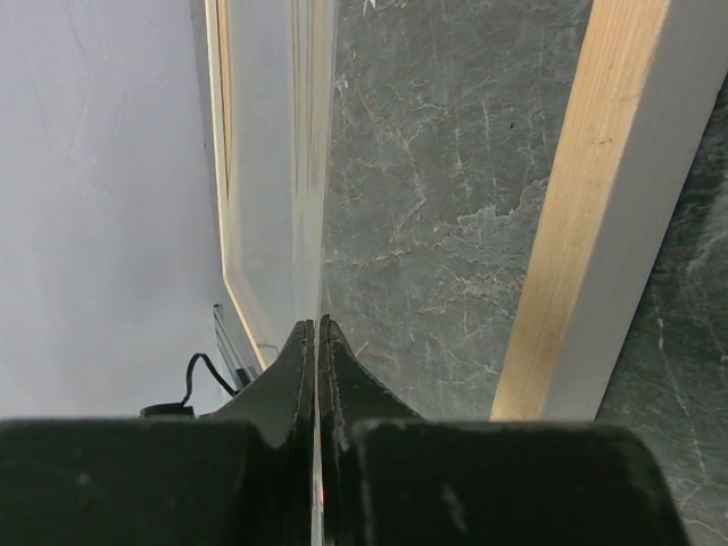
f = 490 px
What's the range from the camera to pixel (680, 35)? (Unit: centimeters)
Around 9.3 centimeters
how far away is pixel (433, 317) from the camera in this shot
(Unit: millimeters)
Around 197 millimeters
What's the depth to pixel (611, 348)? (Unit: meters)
Around 0.124 meters
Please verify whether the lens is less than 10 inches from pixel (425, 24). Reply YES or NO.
YES
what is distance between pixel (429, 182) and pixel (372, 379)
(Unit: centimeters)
Around 10.7 centimeters
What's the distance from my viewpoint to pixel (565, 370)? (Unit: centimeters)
Around 12.7 centimeters
